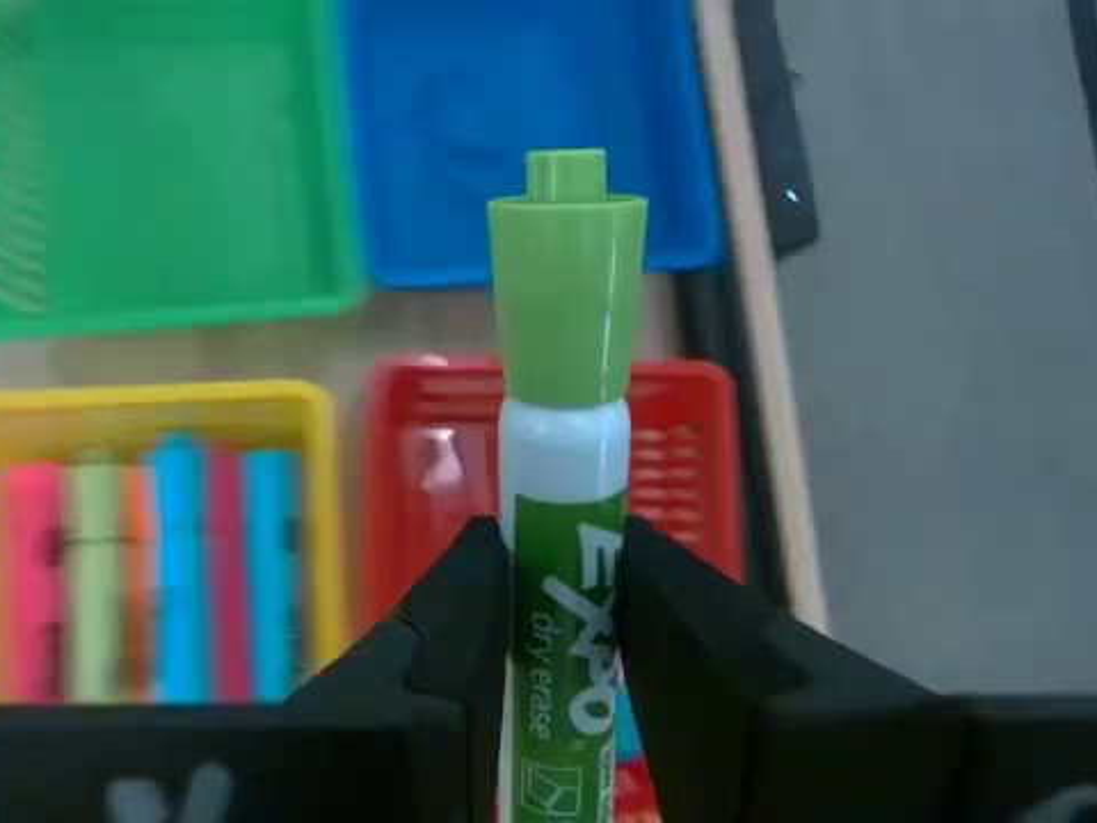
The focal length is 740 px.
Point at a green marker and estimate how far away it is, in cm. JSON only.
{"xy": [567, 232], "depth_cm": 7.9}
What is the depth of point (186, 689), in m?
0.21
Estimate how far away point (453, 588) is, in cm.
8.1
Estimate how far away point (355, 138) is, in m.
0.22
